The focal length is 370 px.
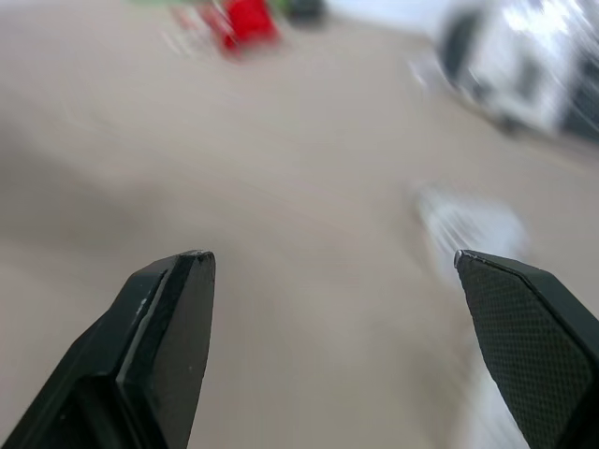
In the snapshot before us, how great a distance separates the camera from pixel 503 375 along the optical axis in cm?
8.0

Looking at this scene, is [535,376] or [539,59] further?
[539,59]

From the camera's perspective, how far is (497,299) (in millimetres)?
83

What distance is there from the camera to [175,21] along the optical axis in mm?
530

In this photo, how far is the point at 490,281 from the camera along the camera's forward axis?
8.5cm

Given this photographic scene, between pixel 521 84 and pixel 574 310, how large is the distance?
14.81 inches

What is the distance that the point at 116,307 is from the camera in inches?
2.54

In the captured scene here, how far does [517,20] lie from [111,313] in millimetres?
430

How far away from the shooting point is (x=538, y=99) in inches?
13.99

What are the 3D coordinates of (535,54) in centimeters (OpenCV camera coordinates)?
(22.5, -16.6, 34.5)

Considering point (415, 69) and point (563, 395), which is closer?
point (563, 395)

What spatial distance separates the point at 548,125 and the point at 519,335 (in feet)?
1.23

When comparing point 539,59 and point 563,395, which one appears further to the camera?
point 539,59

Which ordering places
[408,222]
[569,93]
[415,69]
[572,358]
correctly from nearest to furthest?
[572,358], [408,222], [569,93], [415,69]

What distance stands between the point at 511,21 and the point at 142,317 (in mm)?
428

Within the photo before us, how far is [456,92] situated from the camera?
0.42 metres

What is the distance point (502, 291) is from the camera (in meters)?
0.08

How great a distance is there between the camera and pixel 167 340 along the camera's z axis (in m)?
0.06

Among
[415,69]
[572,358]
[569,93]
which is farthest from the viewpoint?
[415,69]

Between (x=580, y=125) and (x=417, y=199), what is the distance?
21.0 cm

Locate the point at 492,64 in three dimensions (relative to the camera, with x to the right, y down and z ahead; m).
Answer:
(0.198, -0.170, 0.373)

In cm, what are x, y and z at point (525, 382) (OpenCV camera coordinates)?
(4.4, 3.1, 7.2)

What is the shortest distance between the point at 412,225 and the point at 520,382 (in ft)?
0.62
